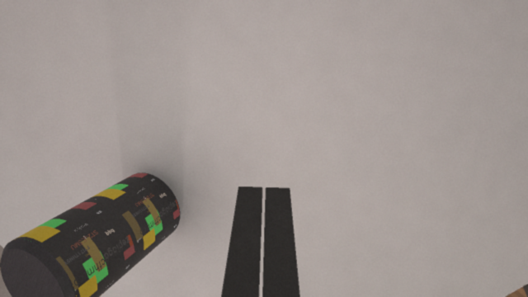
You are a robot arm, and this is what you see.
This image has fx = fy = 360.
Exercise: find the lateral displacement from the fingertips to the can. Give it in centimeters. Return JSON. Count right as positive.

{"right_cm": -11.7}

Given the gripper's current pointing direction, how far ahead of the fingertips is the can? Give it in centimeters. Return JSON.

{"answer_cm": 4.7}

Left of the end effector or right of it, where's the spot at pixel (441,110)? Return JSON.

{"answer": "right"}

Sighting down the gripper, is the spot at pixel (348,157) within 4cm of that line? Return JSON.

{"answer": false}

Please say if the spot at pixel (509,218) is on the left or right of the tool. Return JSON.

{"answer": "right"}

